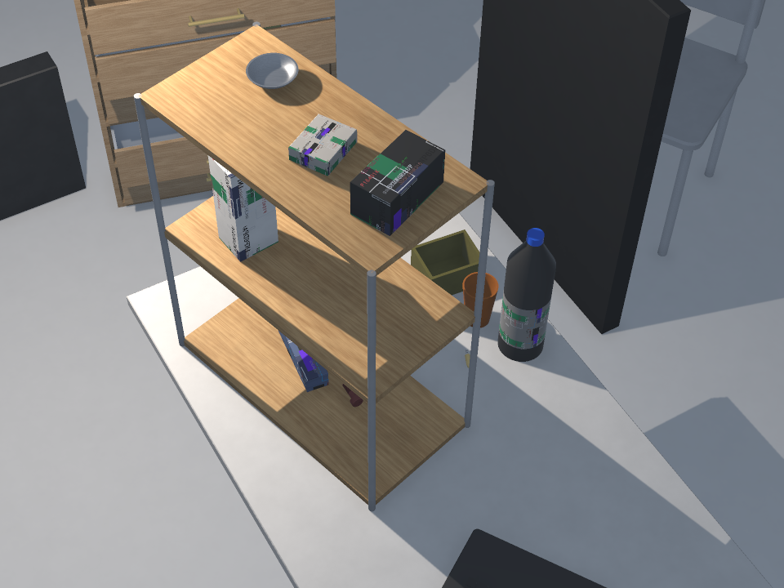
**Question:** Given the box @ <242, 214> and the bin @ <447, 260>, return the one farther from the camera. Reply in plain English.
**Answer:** That's the bin.

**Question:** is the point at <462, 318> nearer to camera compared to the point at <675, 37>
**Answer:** Yes.

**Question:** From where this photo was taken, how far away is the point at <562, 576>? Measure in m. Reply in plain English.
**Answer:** I'd estimate 2.23 meters.

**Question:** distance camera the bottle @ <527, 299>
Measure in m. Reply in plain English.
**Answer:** 2.38 meters.

